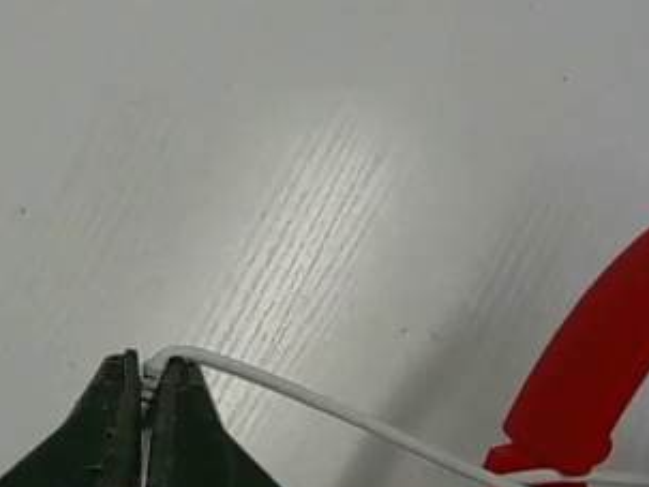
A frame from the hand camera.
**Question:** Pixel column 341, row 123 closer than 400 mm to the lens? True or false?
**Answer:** True.

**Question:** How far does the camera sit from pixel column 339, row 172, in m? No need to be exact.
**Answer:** 0.33

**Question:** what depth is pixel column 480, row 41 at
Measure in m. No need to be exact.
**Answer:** 0.36

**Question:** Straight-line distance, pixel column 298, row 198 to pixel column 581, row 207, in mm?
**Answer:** 112

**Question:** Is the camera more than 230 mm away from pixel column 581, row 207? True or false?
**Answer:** True.

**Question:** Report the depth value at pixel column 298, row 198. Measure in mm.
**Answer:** 327

